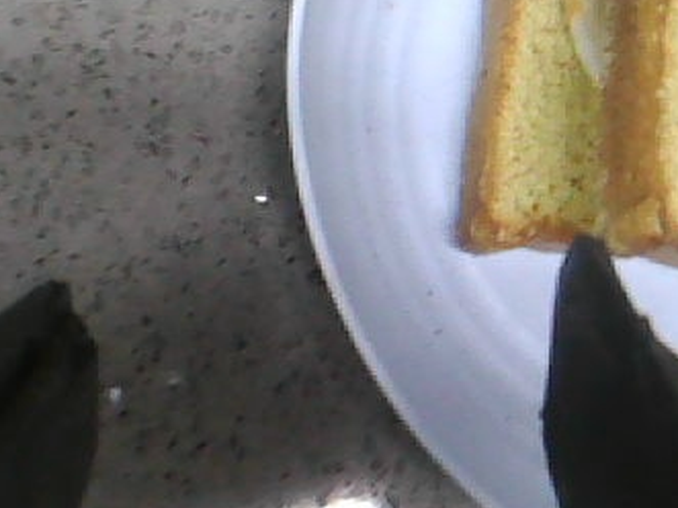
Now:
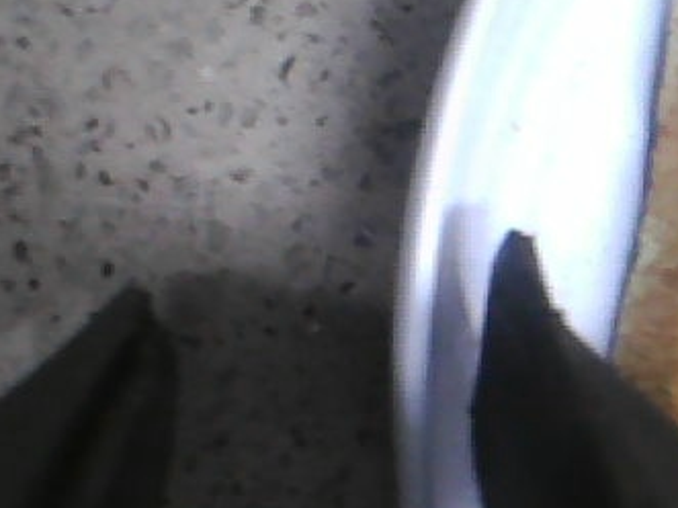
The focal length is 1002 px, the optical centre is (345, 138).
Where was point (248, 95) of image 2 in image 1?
[228, 2]
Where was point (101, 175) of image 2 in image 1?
[149, 47]
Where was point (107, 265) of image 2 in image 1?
[155, 93]
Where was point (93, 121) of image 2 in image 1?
[142, 20]
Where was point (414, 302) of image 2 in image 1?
[289, 63]
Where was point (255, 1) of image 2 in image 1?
out of view
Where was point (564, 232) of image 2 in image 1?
[428, 63]
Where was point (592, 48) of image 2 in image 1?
out of view
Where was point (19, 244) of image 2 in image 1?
[108, 84]
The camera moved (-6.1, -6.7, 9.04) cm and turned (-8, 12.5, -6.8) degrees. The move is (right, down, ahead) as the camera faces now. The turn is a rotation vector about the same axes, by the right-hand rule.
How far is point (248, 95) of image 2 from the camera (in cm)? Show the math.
In image 1: (228, 2)
Lens distortion: small
Without the rotation = (228, 2) rotated by (8, -12.5, 6.8) degrees = (17, -183)
Disparity in y = -183 - 95 = -278 px
Pixels from centre = -183 - 138 = -321 px
Depth = (focal length * move down - pixels from centre * move ahead) / disparity = (1002 * (-6.7) - (-321) * 9.04) / (-278) = (-6713.4 - (-2901.84)) / (-278) = -3811.56 / (-278) = 13.7 cm
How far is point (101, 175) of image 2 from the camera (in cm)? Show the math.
In image 1: (149, 47)
Lens distortion: small
Without the rotation = (149, 47) rotated by (8, -12.5, 6.8) degrees = (-78, -148)
Disparity in y = -148 - 175 = -323 px
Pixels from centre = -148 - 138 = -286 px
Depth = (focal length * move down - pixels from centre * move ahead) / disparity = (1002 * (-6.7) - (-286) * 9.04) / (-323) = (-6713.4 - (-2585.44)) / (-323) = -4127.96 / (-323) = 12.8 cm
